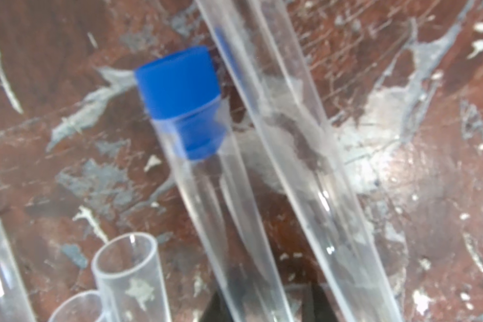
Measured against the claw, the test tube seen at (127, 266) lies left.
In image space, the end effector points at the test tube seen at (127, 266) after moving up.
